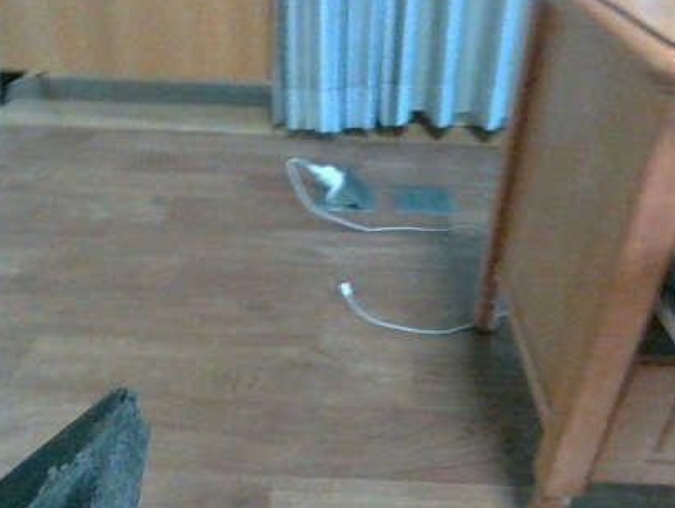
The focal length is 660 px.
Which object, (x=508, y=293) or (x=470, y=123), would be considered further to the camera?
(x=470, y=123)

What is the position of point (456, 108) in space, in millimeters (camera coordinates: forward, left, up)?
(1695, -304, 367)

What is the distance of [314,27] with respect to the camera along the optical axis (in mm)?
1505

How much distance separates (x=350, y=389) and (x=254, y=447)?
0.519 feet

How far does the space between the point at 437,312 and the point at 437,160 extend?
618mm

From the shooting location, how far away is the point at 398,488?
743 mm

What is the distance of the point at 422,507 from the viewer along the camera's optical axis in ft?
2.364

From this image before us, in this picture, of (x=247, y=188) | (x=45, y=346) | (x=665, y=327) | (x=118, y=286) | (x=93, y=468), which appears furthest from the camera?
(x=247, y=188)

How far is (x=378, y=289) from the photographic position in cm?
108.6

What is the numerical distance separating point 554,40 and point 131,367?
26.28 inches

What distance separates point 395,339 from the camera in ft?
3.205

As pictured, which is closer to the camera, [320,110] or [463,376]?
[463,376]

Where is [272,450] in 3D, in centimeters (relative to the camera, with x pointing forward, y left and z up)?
(78.9, 7.8, -23.7)

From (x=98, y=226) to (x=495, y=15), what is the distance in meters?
1.007

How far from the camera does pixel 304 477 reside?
0.755 m

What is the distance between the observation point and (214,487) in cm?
74.0

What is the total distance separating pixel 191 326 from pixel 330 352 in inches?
8.48

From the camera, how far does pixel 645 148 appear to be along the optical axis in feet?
1.434

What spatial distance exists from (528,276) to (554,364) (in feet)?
0.485

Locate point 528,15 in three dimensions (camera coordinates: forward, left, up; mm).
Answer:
(735, -210, 261)

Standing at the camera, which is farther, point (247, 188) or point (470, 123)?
point (470, 123)

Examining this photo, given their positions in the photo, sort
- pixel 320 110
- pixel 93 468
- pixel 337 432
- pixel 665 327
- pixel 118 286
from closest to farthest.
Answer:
pixel 93 468, pixel 665 327, pixel 337 432, pixel 118 286, pixel 320 110

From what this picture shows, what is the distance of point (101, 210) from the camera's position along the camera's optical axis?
1.282 metres
